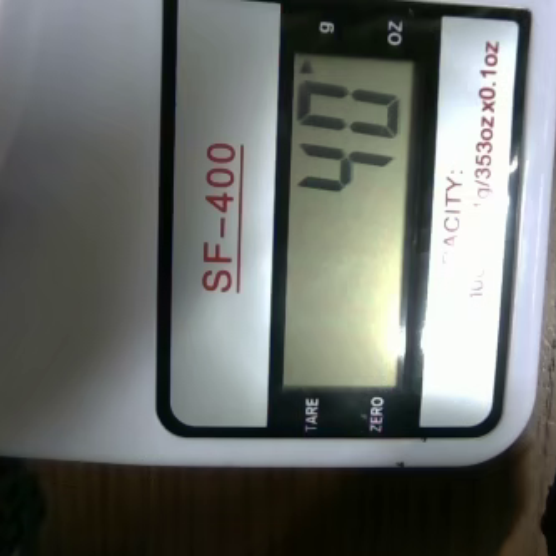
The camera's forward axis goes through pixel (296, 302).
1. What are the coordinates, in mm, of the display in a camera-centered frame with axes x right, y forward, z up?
(8, 88, -6)
